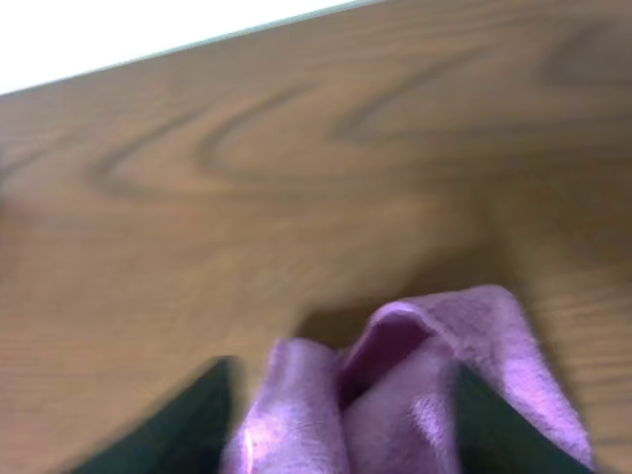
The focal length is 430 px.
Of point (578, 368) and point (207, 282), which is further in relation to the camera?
point (207, 282)

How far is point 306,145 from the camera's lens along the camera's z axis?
0.294 meters

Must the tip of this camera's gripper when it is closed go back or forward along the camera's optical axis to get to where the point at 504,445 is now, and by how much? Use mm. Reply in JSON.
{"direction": "back", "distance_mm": 35}

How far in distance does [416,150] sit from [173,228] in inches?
6.94

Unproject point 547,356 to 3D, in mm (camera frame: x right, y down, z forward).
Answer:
(121, 63, 217)

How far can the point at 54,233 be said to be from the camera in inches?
13.31

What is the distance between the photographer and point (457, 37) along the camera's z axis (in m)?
0.283

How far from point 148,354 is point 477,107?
0.267 meters

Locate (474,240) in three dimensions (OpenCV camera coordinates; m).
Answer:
(0.092, 0.002, 0.244)

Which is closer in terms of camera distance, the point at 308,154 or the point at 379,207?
the point at 379,207

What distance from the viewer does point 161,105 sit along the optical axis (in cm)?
34.2

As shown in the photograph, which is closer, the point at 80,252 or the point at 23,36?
the point at 80,252

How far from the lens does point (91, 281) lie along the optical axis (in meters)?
0.316

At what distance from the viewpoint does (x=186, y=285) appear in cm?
29.2

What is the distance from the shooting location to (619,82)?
0.243m

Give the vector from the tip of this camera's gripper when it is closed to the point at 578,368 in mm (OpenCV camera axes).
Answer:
(130, 33, 116)

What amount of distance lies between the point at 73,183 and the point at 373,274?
0.827 feet

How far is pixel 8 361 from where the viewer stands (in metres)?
0.318

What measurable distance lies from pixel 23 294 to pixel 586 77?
41.8 cm

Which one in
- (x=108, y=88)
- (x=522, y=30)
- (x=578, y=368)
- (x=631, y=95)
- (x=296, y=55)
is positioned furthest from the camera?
(x=108, y=88)

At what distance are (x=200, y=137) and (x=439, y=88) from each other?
175 mm

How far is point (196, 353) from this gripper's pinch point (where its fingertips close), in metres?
0.202

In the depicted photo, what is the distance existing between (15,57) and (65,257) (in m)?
0.199

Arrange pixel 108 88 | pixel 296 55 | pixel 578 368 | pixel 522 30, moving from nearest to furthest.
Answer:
pixel 578 368 < pixel 522 30 < pixel 296 55 < pixel 108 88

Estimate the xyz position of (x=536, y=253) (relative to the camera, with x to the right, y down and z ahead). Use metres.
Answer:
(0.124, 0.009, 0.232)

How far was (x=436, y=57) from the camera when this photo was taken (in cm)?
28.3

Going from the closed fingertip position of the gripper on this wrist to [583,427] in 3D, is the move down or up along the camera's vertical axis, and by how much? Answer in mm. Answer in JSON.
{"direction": "down", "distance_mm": 60}
